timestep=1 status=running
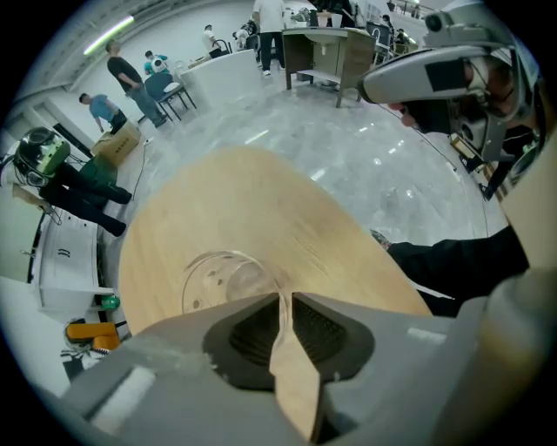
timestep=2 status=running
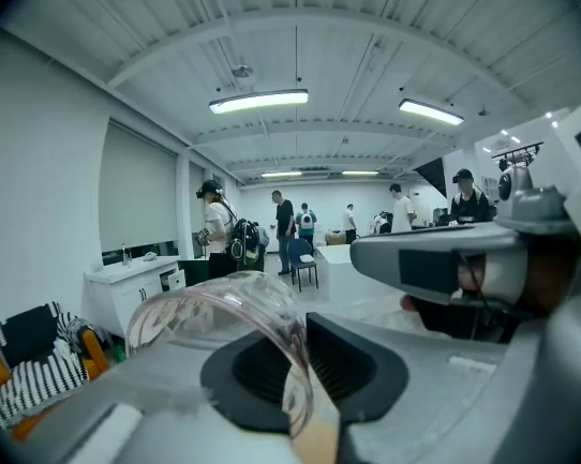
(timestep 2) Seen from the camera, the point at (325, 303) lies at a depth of 78 inches.
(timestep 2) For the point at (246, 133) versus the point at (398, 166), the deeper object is the point at (398, 166).
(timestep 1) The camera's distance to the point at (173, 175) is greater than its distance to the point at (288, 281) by 28 inches.
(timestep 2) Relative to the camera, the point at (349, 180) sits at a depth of 181 inches.
